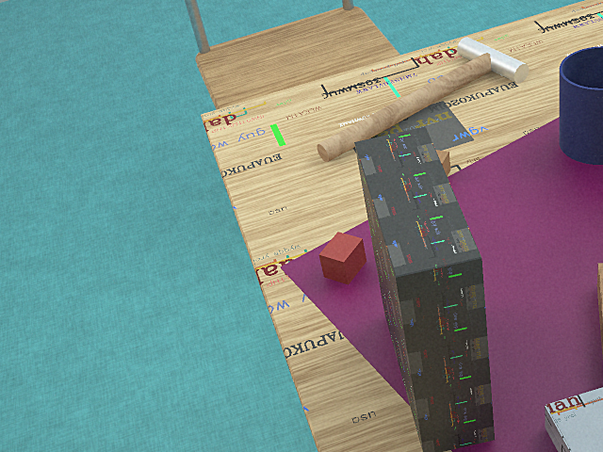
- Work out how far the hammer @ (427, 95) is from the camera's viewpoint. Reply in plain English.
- Depth: 1133 mm.
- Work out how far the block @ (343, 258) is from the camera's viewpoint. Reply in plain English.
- Depth: 909 mm.
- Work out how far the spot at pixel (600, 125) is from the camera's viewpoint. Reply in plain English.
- Depth: 964 mm.
